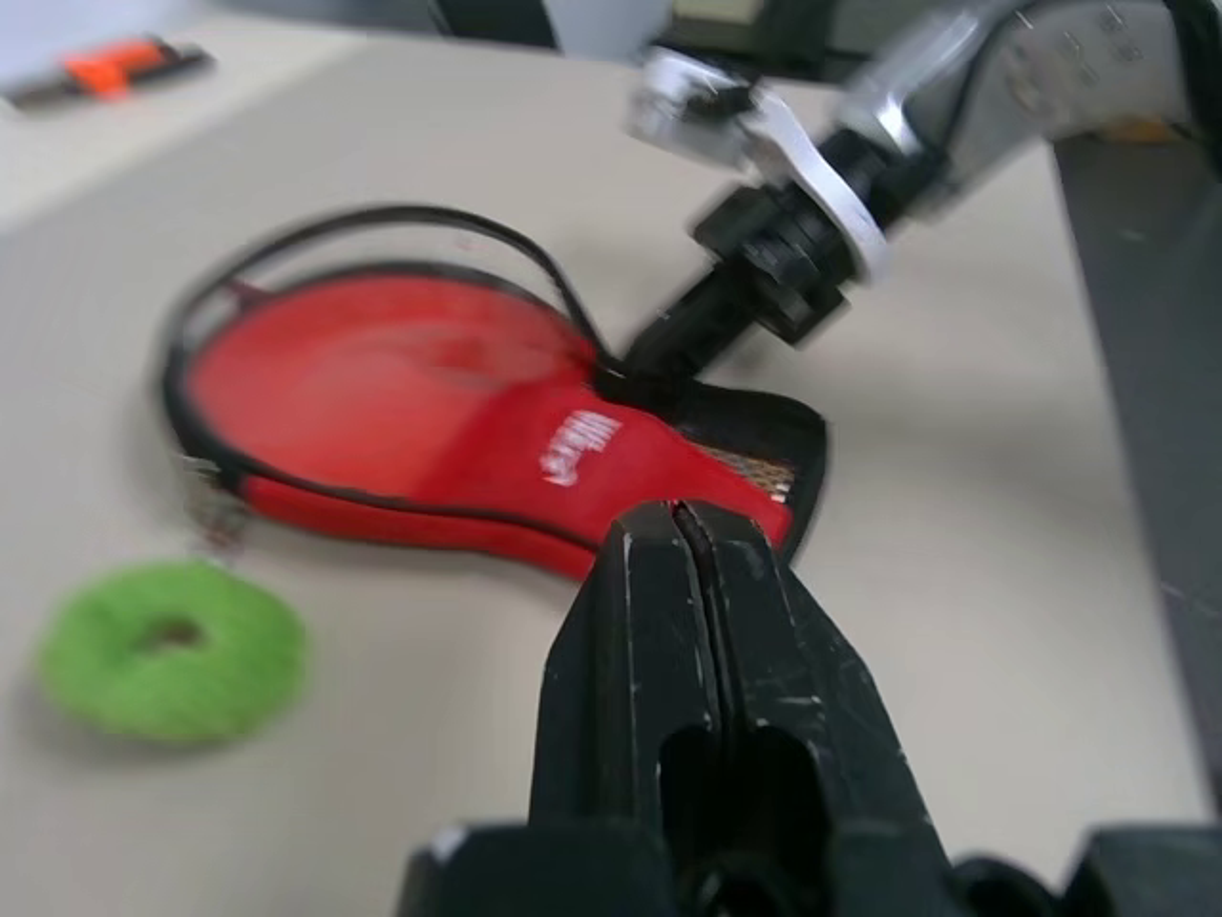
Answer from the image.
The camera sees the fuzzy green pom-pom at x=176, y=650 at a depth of 21.1 centimeters.
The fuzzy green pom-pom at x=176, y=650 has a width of 7.3 centimeters.
